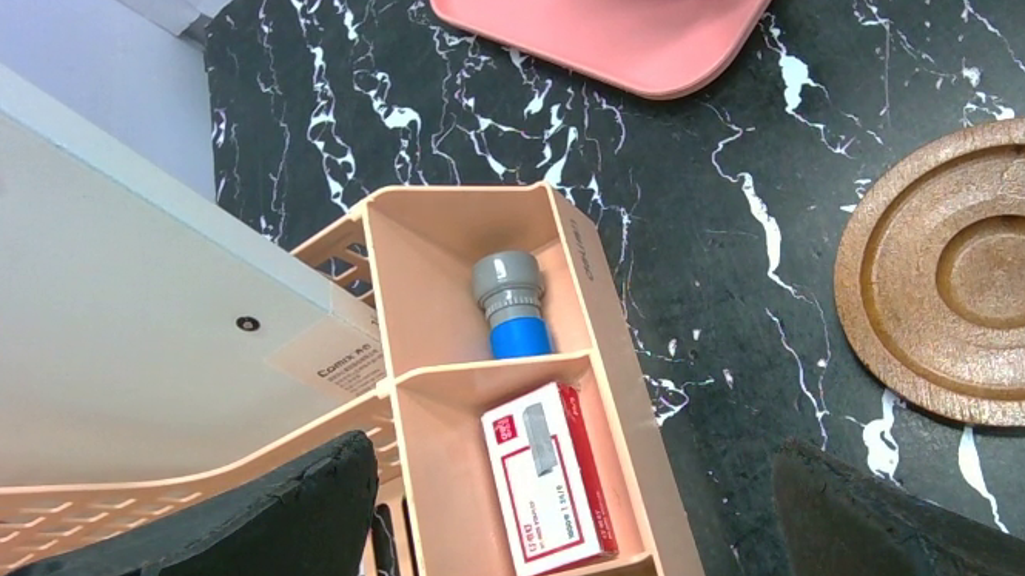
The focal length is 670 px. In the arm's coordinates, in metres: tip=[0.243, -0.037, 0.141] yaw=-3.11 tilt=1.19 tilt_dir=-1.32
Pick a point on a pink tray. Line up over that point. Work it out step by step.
Pink tray: pixel (651, 42)
Where the gripper would land: (734, 489)
Offset right in the image ≈ -0.026 m
Offset up in the image ≈ 0.216 m
Image right, in the arm's axes = (cos(yaw), sin(yaw)) = (cos(-3.11), sin(-3.11)) = (-1.000, -0.032)
Image up, in the arm's axes = (-sin(yaw), cos(yaw)) = (0.032, -1.000)
Move = offset right * image right + offset up * image up = -0.026 * (-1.000, -0.032) + 0.216 * (0.032, -1.000) = (0.033, -0.215) m
Target = tip + move = (0.243, -0.037) + (0.033, -0.215) = (0.276, -0.252) m
Distance to move = sqrt(0.033^2 + (-0.215)^2) = 0.218 m
Lined up to begin with (within 0.02 m)? 0.218 >= 0.02, so no
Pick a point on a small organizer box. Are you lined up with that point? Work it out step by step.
Small organizer box: pixel (410, 237)
Where the gripper would land: (734, 489)
Offset right in the image ≈ -0.119 m
Offset up in the image ≈ 0.108 m
Image right, in the arm's axes = (cos(yaw), sin(yaw)) = (cos(-3.11), sin(-3.11)) = (-1.000, -0.032)
Image up, in the arm's axes = (-sin(yaw), cos(yaw)) = (0.032, -1.000)
Move = offset right * image right + offset up * image up = -0.119 * (-1.000, -0.032) + 0.108 * (0.032, -1.000) = (0.122, -0.104) m
Target = tip + move = (0.243, -0.037) + (0.122, -0.104) = (0.365, -0.141) m
Distance to move = sqrt(0.122^2 + (-0.104)^2) = 0.160 m
Lined up (within 0.02 m)? 0.160 >= 0.02, so no
